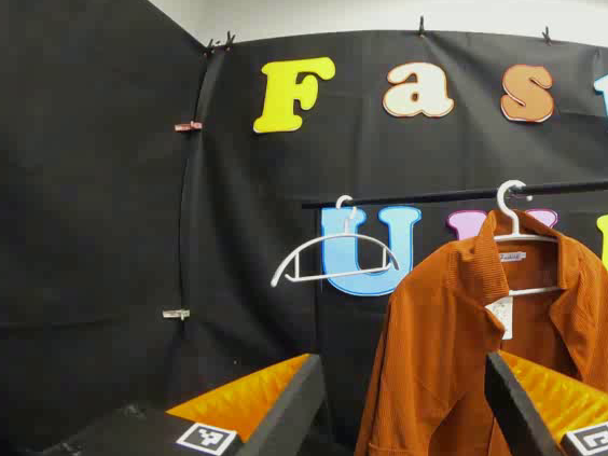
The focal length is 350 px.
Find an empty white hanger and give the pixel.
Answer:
[335,252]

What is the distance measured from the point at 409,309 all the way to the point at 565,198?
2.548 feet

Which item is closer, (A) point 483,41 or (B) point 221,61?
(A) point 483,41

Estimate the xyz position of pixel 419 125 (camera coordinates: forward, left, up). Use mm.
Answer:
(1020, -364, 378)

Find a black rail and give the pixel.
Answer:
[578, 187]

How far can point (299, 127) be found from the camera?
44.35 inches

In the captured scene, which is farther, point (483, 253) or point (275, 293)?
point (275, 293)

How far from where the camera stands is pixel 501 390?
4.28 inches

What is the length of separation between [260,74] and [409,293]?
3.541 ft

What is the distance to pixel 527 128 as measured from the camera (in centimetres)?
90.1

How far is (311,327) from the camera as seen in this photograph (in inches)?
43.06

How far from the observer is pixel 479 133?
949 mm

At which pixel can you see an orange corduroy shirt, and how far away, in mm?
(459, 344), 459 mm

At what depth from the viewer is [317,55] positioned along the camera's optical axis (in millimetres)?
1134

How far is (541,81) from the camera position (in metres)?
0.881

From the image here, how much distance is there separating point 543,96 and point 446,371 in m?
1.056

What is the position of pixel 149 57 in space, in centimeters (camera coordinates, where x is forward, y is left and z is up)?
(95.8, 57.8, 61.1)

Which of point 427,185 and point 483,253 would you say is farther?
point 427,185

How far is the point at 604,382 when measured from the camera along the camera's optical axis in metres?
0.365

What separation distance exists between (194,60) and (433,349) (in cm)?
133.4
